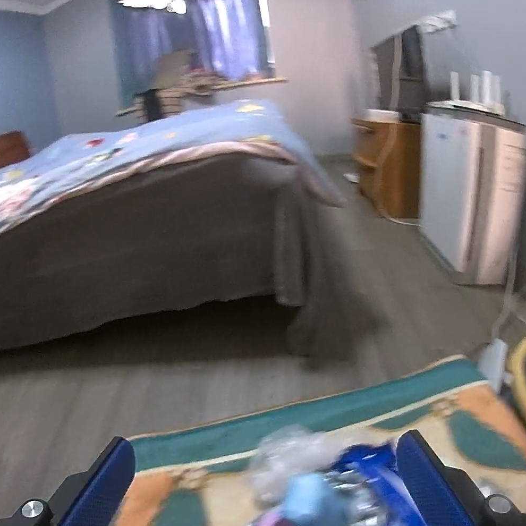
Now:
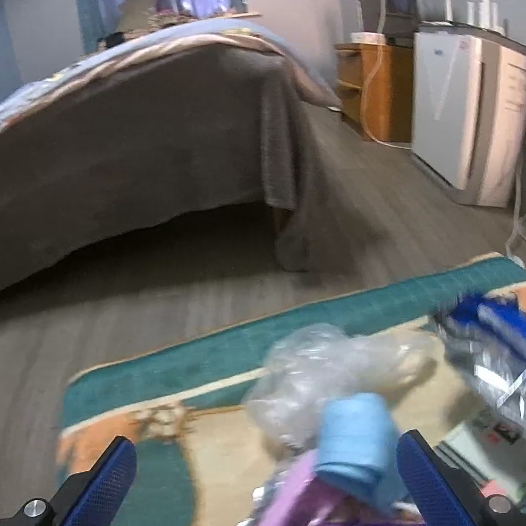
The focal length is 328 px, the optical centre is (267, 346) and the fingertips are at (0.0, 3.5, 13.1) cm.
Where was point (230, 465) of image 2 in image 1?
[231, 510]
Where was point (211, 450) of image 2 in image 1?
[220, 500]
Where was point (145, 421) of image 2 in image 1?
[177, 477]
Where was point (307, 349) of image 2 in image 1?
[282, 443]
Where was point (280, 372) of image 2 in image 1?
[265, 456]
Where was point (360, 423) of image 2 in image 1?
[306, 491]
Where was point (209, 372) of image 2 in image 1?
[222, 449]
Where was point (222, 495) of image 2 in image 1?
out of view
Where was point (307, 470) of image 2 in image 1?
[274, 515]
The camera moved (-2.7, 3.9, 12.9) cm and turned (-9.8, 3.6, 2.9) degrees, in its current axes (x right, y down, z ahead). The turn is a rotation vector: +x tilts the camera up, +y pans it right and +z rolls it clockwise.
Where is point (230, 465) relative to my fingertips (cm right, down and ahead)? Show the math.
In image 1: (231, 510)
Lens distortion: too large to triangulate
Estimated depth: about 21.2 cm
Right of the camera: about -2.5 cm
Down from the camera: about 8.1 cm
Offset = (right, down, depth) - fingertips = (-2.5, 8.1, 21.2) - (0.0, 3.5, 13.1) = (-2.5, 4.6, 8.1) cm
Between the fingers? no
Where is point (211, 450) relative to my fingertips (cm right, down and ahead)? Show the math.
In image 1: (220, 500)
Lens distortion: too large to triangulate
Estimated depth: about 21.9 cm
Right of the camera: about -3.9 cm
Down from the camera: about 7.2 cm
Offset = (right, down, depth) - fingertips = (-3.9, 7.2, 21.9) - (0.0, 3.5, 13.1) = (-3.9, 3.7, 8.8) cm
Between the fingers? no
